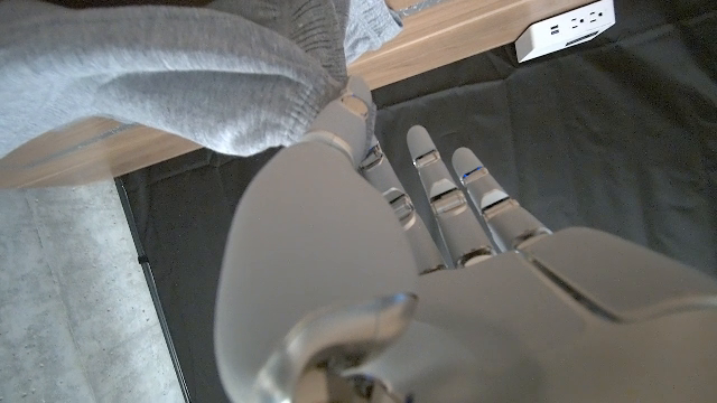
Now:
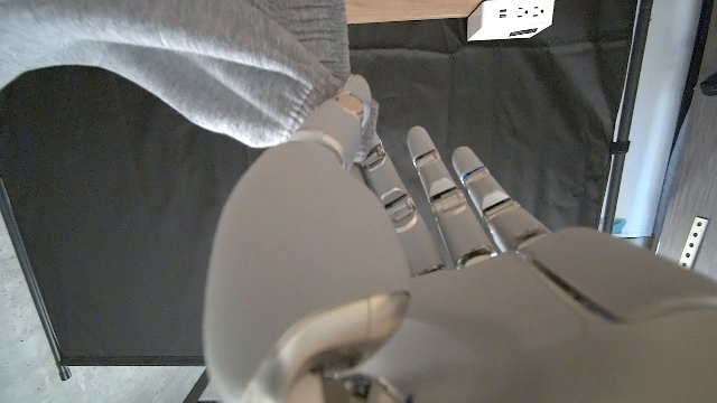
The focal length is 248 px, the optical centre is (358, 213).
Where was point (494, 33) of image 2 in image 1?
[548, 47]
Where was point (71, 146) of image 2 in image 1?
[192, 230]
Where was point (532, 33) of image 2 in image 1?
[593, 35]
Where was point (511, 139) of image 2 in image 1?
[592, 145]
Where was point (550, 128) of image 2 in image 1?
[641, 123]
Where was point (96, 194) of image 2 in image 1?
[211, 265]
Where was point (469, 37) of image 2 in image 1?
[521, 59]
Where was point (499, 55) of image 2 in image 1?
[558, 65]
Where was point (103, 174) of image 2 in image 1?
[215, 248]
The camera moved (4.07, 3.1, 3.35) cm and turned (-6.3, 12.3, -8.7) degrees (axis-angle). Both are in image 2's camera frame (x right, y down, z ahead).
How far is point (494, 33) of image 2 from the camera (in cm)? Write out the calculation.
Match in image 1: (548, 47)
Lens distortion: small, but non-square pixels can throw off triangulation
Depth by eye ~ 51.1 cm
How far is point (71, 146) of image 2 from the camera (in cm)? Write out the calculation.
Match in image 1: (192, 230)
Lens distortion: small
Corrected for the turn = (192, 230) rotated by (6.3, -12.3, 8.7) degrees = (101, 168)
Shift in x = 101 - 71 = 30 px
Pixels from centre = 101 - 358 = -257 px
Depth = (focal length * move right - pixels from centre * move ahead) / shift = (248 * 4.07 - (-257) * 3.35) / 30 = (1009.36 - (-860.95)) / 30 = 1870.31 / 30 = 62.3 cm
